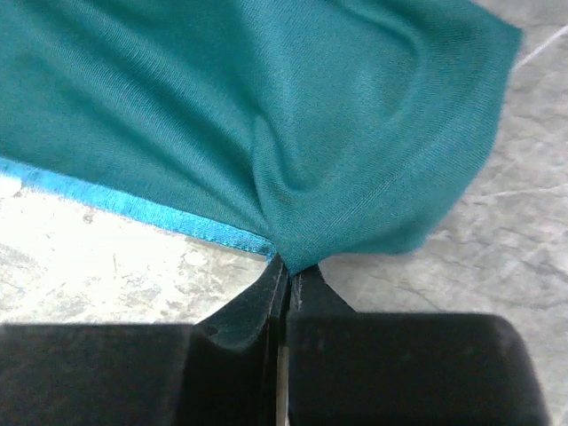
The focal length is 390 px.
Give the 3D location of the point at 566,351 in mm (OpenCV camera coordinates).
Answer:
(140, 69, 179)

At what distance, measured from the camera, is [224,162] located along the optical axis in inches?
6.06

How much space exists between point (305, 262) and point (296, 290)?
0.090 feet

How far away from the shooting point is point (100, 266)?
164mm

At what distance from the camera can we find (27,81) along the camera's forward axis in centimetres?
14.9

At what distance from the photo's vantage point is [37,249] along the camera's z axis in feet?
0.53

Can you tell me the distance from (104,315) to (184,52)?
11.3cm

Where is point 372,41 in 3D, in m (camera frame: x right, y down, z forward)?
(0.034, -0.066, 0.145)

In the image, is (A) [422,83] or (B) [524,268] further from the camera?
(B) [524,268]

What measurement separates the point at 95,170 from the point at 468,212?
0.512ft

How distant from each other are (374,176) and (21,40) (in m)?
0.14

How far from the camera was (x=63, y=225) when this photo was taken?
16.1 centimetres

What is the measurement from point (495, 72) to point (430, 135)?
0.03 meters

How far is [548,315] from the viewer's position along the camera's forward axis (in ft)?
0.57

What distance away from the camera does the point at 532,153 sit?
0.16 metres

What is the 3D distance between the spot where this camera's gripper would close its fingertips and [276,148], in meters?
0.04

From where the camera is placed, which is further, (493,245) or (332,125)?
(493,245)

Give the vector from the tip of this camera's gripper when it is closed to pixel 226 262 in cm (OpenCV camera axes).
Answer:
(-2.9, 0.3, 1.6)

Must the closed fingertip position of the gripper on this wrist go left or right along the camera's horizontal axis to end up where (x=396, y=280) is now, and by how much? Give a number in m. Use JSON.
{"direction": "right", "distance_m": 0.045}

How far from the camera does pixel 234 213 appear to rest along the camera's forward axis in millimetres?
158

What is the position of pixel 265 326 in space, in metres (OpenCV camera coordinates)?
(-0.003, 0.022, 0.075)

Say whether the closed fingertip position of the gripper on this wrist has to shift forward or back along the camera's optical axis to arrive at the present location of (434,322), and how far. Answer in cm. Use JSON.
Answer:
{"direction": "back", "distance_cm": 11.7}

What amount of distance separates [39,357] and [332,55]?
0.14 meters

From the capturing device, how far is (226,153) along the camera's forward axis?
0.15 metres

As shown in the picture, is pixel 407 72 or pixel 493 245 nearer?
pixel 407 72
